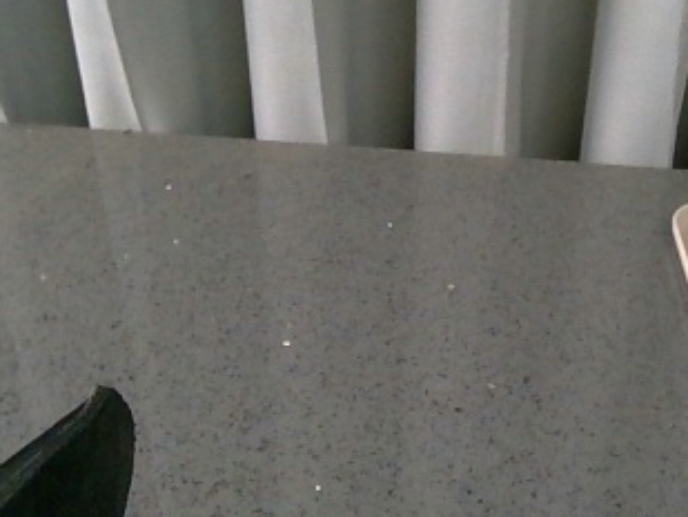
Prompt: From the camera, how far is the spot at pixel (397, 281) in inches?
Response: 21.4 inches

Prompt: Compute the depth of the spot at pixel (43, 469) in camera coordinates. Report lengths in inches.
Response: 3.3 inches

Prompt: Calculate the distance from the spot at pixel (112, 114) to the spot at pixel (130, 469). Report lengths in inches.
Response: 26.1 inches

Prompt: For this image, determine the depth of the spot at pixel (379, 43). Report lengths in inches.
Response: 27.0 inches

Prompt: What distance separates the spot at pixel (130, 469) from the camera in inches?
Response: 4.1 inches

